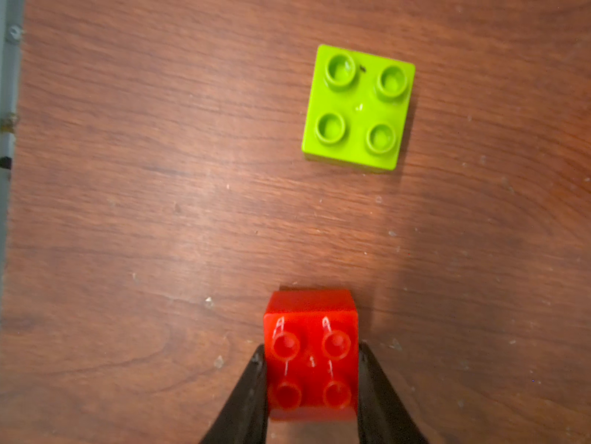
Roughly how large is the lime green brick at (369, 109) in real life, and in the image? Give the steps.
Physical span ≈ 3.1 cm
Edge pixels: (309, 99), (405, 116)
Apparent span = √((405 − 309)² + (116 − 99)²) = 97 px
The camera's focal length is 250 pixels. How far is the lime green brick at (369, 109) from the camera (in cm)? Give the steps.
Depth = focal length × physical span ÷ apparent span = 250 × 3.1 ÷ 97 = 8.0 cm
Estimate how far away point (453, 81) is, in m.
0.095
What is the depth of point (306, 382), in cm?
8.4
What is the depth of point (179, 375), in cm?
11.0
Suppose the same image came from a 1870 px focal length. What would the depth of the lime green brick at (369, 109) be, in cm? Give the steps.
Depth = focal length × physical span ÷ apparent span = 1870 × 3.1 ÷ 97 = 59.8 cm
